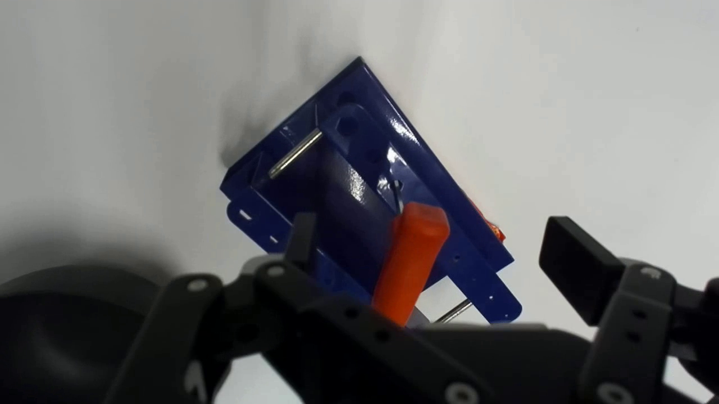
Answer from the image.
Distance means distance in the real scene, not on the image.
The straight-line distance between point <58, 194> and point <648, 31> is 18 in.
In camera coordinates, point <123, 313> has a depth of 14 in.
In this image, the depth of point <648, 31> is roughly 12 in.
